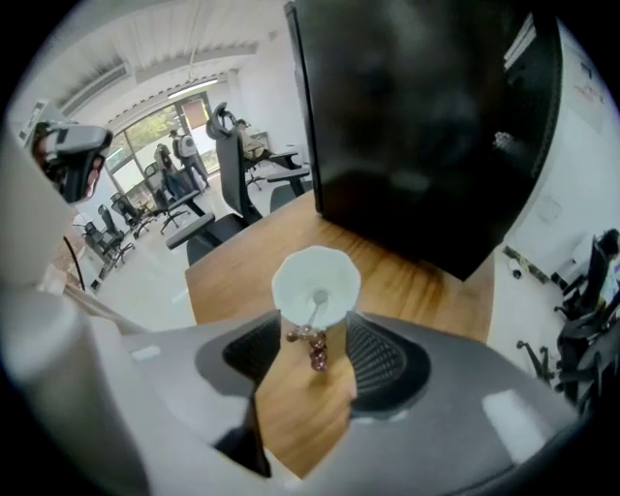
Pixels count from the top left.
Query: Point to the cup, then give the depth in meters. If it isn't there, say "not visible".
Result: [316, 281], 0.209 meters
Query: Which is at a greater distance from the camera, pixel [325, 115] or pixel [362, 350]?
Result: Pixel [325, 115].
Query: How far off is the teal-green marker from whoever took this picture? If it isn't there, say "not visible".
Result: not visible
